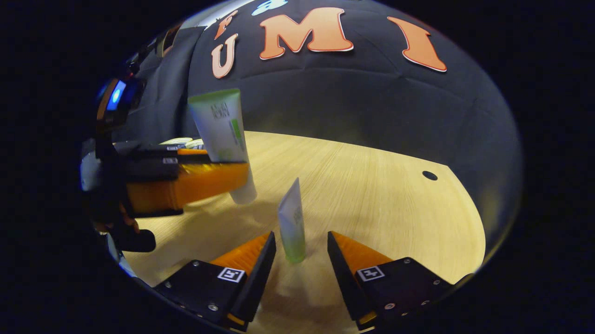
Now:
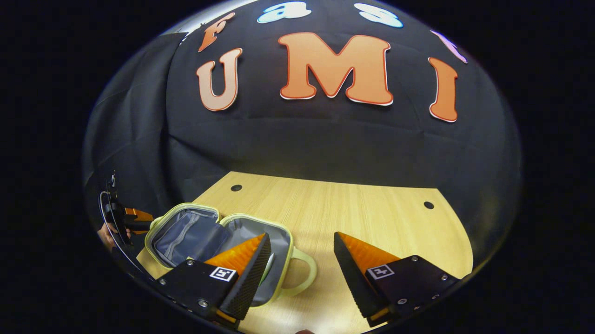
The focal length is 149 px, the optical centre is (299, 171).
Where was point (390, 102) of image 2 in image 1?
[351, 47]
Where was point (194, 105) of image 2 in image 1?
[208, 76]
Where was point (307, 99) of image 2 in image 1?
[279, 57]
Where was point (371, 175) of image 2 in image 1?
[349, 129]
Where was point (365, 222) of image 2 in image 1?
[320, 168]
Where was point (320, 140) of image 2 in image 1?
[291, 89]
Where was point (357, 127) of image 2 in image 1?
[322, 74]
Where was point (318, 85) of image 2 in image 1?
[286, 45]
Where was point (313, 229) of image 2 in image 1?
[259, 165]
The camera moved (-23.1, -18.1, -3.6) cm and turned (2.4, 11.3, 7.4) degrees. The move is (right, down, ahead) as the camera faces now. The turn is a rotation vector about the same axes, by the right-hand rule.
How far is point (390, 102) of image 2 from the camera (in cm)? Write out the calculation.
Match in image 1: (351, 47)
Lens distortion: too large to triangulate
Estimated depth: about 34.1 cm
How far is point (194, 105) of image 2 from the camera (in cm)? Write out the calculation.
Match in image 1: (208, 76)
Lens distortion: too large to triangulate
Estimated depth: about 52.4 cm
